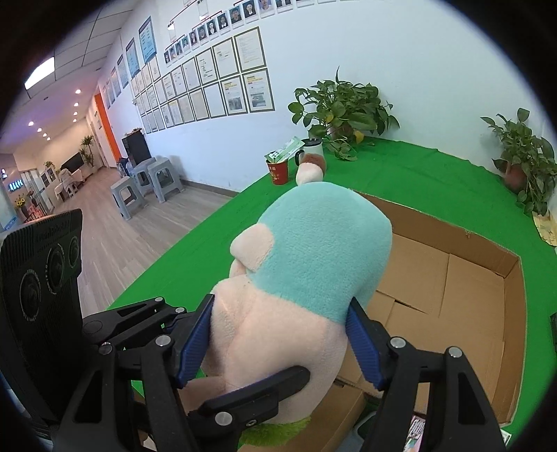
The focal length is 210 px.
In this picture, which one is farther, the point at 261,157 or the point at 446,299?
the point at 261,157

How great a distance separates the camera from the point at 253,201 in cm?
63.7

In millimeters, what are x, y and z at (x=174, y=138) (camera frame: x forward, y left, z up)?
(2140, 1270, 1211)

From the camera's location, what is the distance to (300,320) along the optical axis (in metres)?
0.090

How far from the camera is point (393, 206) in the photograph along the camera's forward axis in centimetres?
40.5

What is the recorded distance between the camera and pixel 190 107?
165.4cm

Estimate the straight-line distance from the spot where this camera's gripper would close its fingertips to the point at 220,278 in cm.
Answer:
32.6

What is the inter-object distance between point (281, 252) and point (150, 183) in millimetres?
3176

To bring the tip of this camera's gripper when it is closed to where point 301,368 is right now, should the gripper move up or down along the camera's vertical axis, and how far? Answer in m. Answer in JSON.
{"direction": "down", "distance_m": 0.023}

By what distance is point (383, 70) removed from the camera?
2.330 feet

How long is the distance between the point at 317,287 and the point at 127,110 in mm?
4093

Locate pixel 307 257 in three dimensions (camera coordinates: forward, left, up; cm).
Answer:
(10.1, -1.3, -0.8)

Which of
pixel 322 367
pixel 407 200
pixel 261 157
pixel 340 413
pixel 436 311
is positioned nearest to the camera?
pixel 322 367

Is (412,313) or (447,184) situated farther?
(447,184)

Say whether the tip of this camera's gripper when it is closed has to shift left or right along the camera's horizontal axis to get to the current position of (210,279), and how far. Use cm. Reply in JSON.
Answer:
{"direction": "left", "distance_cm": 14.8}

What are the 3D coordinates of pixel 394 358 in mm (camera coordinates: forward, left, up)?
(63, -43, -45)

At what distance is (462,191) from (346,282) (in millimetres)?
774

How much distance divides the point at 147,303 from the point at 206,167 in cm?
228.7

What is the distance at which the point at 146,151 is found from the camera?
274.3cm

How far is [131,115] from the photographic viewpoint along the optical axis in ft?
8.032

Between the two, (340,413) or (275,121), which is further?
(275,121)

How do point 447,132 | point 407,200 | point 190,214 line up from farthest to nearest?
1. point 190,214
2. point 447,132
3. point 407,200

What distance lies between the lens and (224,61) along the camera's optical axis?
1.127m

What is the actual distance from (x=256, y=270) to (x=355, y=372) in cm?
19.6

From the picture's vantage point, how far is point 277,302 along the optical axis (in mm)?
96

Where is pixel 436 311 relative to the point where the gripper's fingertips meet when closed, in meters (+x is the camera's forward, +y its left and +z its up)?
(0.154, -0.268, -0.087)

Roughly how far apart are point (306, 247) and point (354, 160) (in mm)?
794
